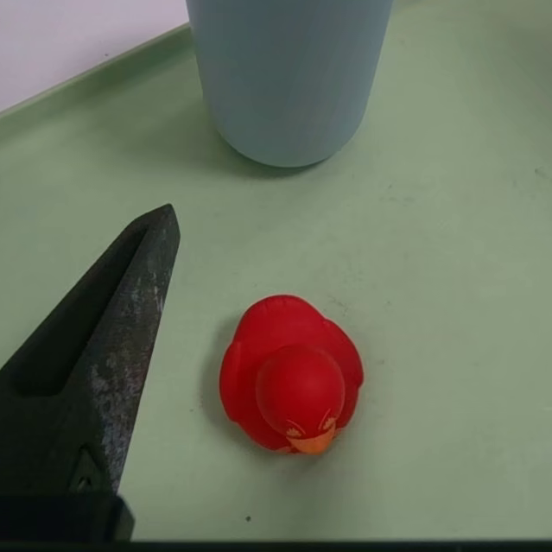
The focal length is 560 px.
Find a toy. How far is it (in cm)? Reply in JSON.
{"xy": [293, 371], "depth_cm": 15.8}
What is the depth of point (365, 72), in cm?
20.0
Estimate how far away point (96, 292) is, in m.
0.094
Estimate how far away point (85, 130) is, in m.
0.239
